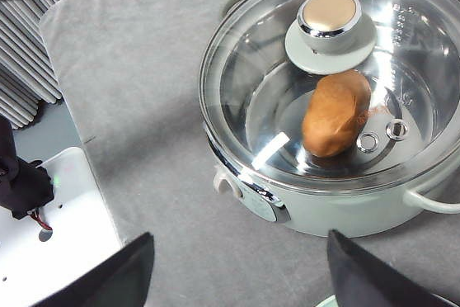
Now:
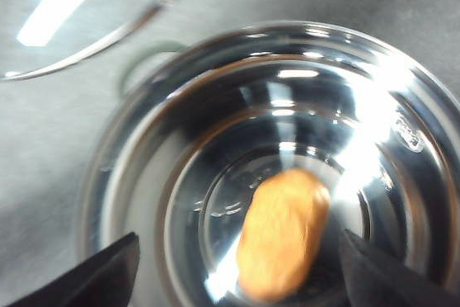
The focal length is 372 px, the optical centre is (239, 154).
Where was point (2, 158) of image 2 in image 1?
[110, 95]
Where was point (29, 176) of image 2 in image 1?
[132, 107]
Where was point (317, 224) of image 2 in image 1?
[363, 99]
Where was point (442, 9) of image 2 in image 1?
out of view
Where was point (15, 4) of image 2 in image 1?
out of view
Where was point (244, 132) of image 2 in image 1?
hidden
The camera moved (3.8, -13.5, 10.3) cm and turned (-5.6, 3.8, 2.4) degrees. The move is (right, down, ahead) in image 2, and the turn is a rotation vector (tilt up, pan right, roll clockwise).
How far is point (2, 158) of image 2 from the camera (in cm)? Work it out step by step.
Match in image 1: (110, 95)
Lens distortion: small
With the camera's turn undone = (110, 95) rotated by (5.6, -3.8, -2.4) degrees = (75, 61)
Shift in y = 61 - 158 = -97 px
Pixels from centre = 61 - 154 = -93 px
Depth = (focal length * move down - pixels from centre * move ahead) / shift = (372 * (-13.5) - (-93) * 10.3) / (-97) = (-5022 - (-957.9)) / (-97) = -4064.1 / (-97) = 41.9 cm
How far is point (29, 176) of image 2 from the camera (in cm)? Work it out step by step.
Match in image 1: (132, 107)
Lens distortion: small
With the camera's turn undone = (132, 107) rotated by (5.6, -3.8, -2.4) degrees = (100, 73)
Shift in y = 73 - 176 = -103 px
Pixels from centre = 73 - 154 = -81 px
Depth = (focal length * move down - pixels from centre * move ahead) / shift = (372 * (-13.5) - (-81) * 10.3) / (-103) = (-5022 - (-834.3)) / (-103) = -4187.7 / (-103) = 40.7 cm
